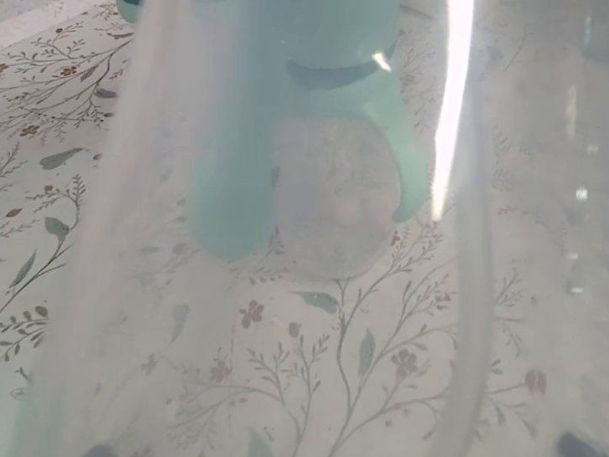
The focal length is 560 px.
**The point at [20, 355] vs the point at [301, 432]: is the first one nearer the camera? True or false?**
false

**Check which of the point at [2, 220] and the point at [421, 281] is farther from the camera. Reply in plain English.**
Out of the point at [2, 220] and the point at [421, 281], the one further from the camera is the point at [2, 220].

**Which is the far one, the point at [349, 285] or the point at [63, 169]? Reply in plain English.**
Of the point at [349, 285] and the point at [63, 169], the one with the larger depth is the point at [63, 169].

**Range to the point at [324, 394]? Roughly is fine. Reply in plain English.**
The depth of the point at [324, 394] is 30 cm.

**What distance separates the point at [349, 285] from the point at [301, 432]? Roughly is fine. Reply in plain English.**
The segment joining the point at [349, 285] and the point at [301, 432] has a length of 7 cm.

